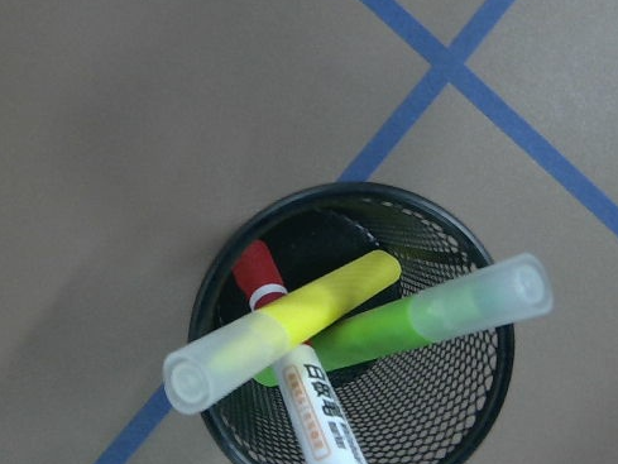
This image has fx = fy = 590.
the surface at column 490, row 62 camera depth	26.0 cm.
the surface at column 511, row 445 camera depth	26.7 cm.
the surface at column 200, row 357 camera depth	13.7 cm.
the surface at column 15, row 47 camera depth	23.3 cm.
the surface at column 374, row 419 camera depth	21.0 cm.
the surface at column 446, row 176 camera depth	25.9 cm.
